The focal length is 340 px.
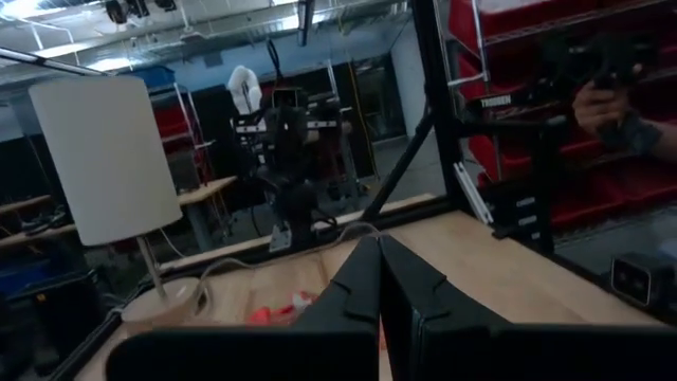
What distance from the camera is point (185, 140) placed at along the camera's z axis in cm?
340.8

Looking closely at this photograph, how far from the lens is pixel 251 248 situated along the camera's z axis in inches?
32.19

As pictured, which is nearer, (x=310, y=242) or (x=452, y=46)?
(x=310, y=242)

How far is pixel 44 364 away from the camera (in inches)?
82.17

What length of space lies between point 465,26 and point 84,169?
5.336 ft

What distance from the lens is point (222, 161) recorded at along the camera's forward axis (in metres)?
3.687

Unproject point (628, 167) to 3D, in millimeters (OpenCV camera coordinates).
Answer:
(1568, -141, 1844)

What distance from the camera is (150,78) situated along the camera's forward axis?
3.487m

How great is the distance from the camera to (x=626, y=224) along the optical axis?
6.315ft

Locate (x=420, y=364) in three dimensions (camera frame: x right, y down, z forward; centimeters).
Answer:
(1.5, 3.1, 6.2)

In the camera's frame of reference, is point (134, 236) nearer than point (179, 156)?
Yes

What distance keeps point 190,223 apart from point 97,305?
114.2 centimetres

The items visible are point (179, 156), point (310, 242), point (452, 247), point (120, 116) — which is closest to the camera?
point (120, 116)

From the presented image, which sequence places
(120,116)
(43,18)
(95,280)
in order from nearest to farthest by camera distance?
(120,116) < (95,280) < (43,18)

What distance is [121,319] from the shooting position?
63.6 centimetres

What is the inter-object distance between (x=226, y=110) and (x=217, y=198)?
1004 millimetres

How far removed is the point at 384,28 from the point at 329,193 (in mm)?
2451

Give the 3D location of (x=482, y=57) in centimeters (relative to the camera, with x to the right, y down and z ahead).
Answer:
(63.7, -60.9, 152.6)

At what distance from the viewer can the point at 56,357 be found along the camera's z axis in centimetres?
213.5

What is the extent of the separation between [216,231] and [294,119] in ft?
10.217

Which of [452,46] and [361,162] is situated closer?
[452,46]

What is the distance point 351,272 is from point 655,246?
8.521 feet

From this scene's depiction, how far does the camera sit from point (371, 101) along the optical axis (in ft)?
15.081
